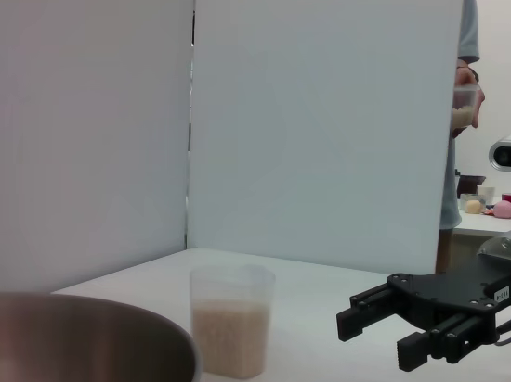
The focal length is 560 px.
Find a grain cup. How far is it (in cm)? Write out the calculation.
Position in the image: (232, 321)
Edges: (232, 265), (232, 377)
Apparent size = 377 - 265 = 112 px
Actual size ≈ 8.7 cm
Depth = focal length · actual size / apparent size = 560 · 8.7 / 112 = 43.5 cm
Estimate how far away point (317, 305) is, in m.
0.640
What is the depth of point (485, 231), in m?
1.407
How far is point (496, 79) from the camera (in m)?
1.900
